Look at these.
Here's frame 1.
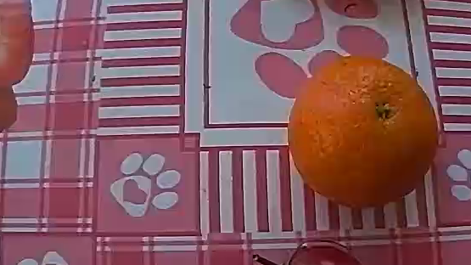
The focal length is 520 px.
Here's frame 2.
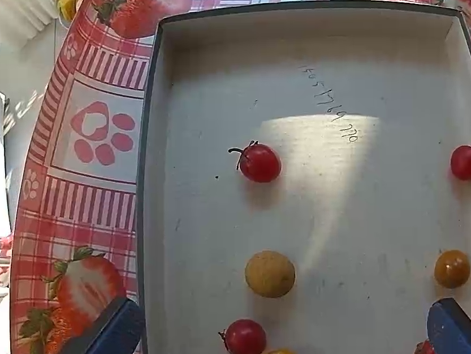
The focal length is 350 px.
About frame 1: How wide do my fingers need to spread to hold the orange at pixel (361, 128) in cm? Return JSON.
{"value_cm": 3.8}
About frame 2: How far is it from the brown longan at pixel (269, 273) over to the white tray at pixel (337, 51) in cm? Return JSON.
{"value_cm": 15.5}
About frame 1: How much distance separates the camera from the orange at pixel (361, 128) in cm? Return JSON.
{"value_cm": 12.0}
